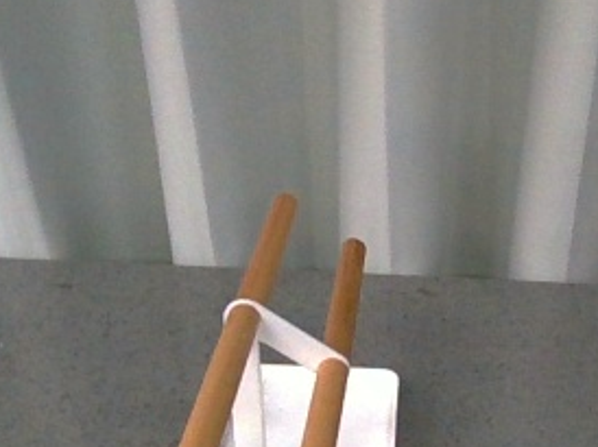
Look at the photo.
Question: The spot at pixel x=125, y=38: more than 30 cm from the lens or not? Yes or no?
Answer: Yes

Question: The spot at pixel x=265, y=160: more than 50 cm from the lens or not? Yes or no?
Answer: Yes

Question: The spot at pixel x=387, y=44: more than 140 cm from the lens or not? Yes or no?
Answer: No

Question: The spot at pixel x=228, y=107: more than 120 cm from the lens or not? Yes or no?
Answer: No

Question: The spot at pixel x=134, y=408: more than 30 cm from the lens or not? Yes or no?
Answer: Yes

